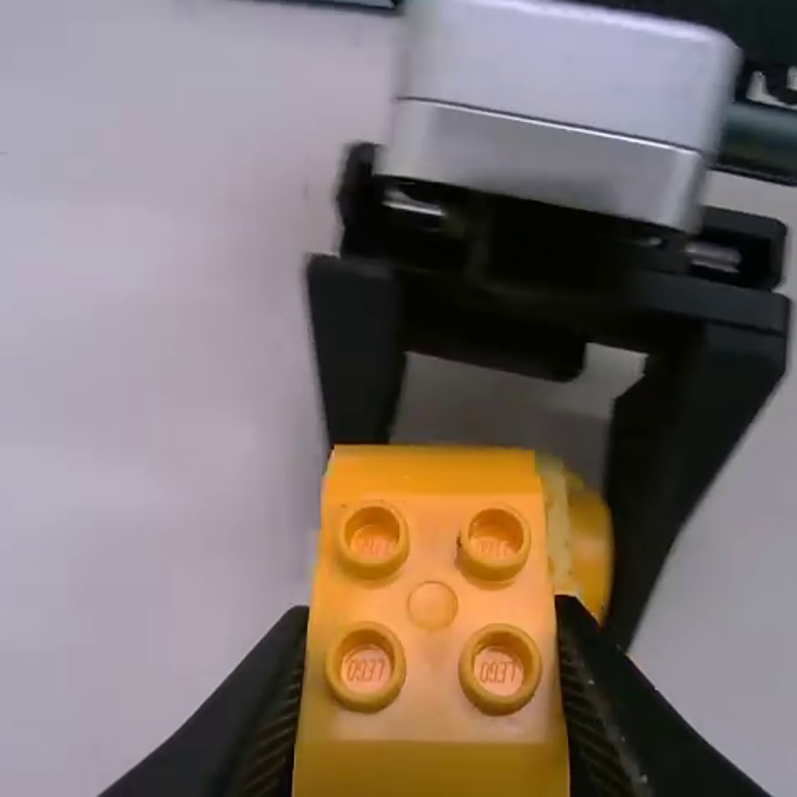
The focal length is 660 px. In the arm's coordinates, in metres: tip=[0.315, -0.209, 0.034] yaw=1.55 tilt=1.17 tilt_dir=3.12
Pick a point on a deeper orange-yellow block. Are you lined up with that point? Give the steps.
Deeper orange-yellow block: at (431, 732)
Spot straight below the gripper: (432, 639)
Error right in the picture ≈ -0.001 m
Error up in the picture ≈ -0.015 m
Picture right, in the arm's axes = (cos(yaw), sin(yaw)) = (cos(1.55), sin(1.55)) = (0.021, 1.000)
Picture up, in the arm's axes = (-sin(yaw), cos(yaw)) = (-1.000, 0.021)
Move = error right * picture right + error up * picture up = -0.001 * (0.021, 1.000) + (-0.015) * (-1.000, 0.021) = (0.015, -0.001) m
New position = tip + move = (0.315, -0.209) + (0.015, -0.001) = (0.330, -0.210) m
Distance to move = sqrt(0.015^2 + (-0.001)^2) = 0.015 m
Lined up (within 0.02 m)? 0.015 < 0.02, so yes
